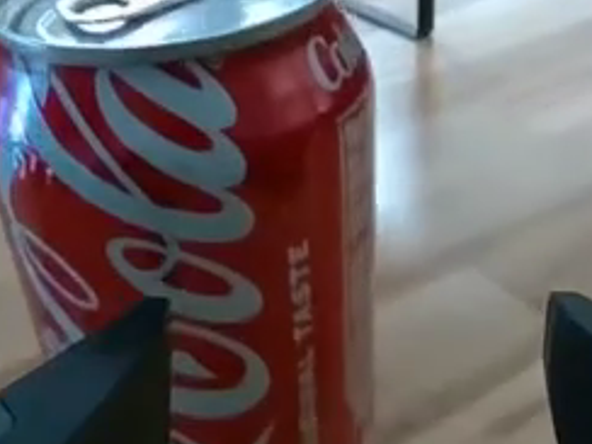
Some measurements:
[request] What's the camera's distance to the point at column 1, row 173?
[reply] 115mm
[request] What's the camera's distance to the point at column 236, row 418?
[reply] 133mm
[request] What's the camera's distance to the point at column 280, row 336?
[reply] 126mm
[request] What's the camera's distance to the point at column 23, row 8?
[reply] 119mm
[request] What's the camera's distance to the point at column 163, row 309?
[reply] 104mm
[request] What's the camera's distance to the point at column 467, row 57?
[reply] 396mm
